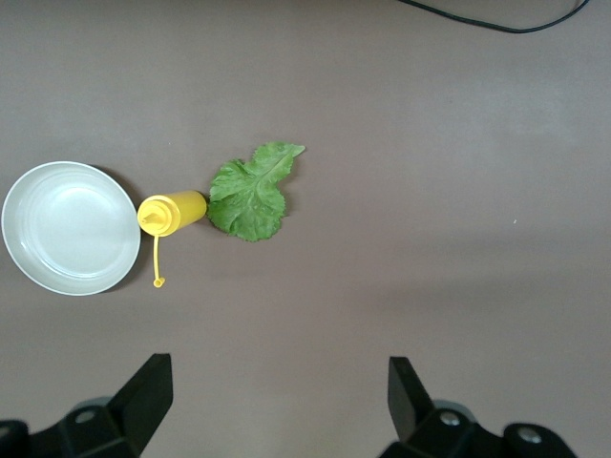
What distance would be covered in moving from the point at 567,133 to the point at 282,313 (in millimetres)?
509

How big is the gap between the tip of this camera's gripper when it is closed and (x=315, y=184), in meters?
0.41

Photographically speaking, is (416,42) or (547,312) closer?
(416,42)

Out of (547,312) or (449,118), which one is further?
(547,312)

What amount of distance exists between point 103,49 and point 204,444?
2.087 feet

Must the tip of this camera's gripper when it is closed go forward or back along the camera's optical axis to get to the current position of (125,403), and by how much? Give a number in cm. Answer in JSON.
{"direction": "back", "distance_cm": 5.0}

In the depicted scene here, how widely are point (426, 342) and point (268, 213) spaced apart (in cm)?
32.6

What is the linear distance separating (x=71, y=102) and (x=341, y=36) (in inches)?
15.67

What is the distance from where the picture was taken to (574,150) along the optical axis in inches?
21.54

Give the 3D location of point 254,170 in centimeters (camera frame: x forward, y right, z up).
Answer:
(53.2, -7.7, 8.7)

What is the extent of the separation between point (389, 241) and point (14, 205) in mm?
553

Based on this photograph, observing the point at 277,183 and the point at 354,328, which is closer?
the point at 277,183

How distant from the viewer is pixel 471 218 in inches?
22.11

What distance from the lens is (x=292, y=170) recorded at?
0.55 m

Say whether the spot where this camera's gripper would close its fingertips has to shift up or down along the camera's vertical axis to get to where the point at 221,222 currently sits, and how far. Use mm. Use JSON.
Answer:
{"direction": "up", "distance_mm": 71}

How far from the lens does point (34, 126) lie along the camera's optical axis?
53.1 centimetres

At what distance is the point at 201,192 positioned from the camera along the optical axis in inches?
21.64

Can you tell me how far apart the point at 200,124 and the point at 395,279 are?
0.37 meters

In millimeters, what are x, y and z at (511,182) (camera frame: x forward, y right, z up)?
(554, 307, 72)

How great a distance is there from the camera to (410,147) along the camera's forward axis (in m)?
0.54

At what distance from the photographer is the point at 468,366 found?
0.60m

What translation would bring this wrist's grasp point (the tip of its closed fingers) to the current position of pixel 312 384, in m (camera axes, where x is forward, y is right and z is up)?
(0.439, 0.018, -0.192)

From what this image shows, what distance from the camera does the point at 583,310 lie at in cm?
58.8

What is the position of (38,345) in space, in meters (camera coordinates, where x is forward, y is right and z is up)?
(0.586, -0.431, -0.185)

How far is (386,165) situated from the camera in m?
0.55
